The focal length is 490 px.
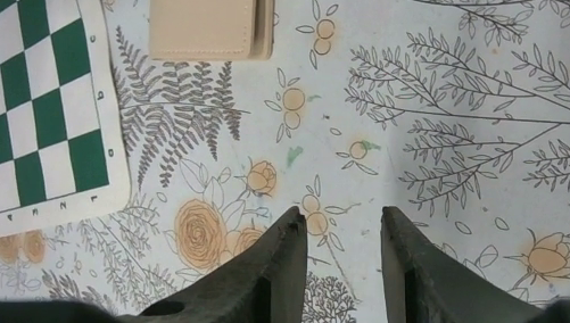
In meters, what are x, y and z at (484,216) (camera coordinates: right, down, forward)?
(0.079, 0.022, 0.186)

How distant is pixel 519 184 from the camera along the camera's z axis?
178 millimetres

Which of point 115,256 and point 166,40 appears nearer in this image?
point 166,40

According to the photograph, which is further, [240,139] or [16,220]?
[16,220]

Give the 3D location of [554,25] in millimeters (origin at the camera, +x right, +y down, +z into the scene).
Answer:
(98, -50, 167)

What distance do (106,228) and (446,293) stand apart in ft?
0.955

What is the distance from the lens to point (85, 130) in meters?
0.338

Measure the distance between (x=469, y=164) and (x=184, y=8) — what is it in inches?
6.32

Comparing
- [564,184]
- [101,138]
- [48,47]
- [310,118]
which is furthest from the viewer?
[48,47]

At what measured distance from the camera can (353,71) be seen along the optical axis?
8.59 inches

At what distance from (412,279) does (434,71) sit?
5.01 inches

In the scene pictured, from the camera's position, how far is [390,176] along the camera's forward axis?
21.0 centimetres

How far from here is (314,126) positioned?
9.14 inches

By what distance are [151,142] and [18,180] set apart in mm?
152

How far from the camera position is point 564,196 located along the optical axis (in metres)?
0.168

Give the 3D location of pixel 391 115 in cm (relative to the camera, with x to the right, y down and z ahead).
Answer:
(4.6, -2.0, 20.8)

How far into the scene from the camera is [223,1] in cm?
24.0

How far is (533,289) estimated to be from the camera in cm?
17.6

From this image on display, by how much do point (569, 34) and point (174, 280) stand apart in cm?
24.0

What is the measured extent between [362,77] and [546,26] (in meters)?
0.078

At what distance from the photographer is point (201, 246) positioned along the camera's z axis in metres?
0.282

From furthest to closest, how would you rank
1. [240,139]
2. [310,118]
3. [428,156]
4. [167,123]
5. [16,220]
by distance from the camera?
[16,220] > [167,123] > [240,139] > [310,118] > [428,156]
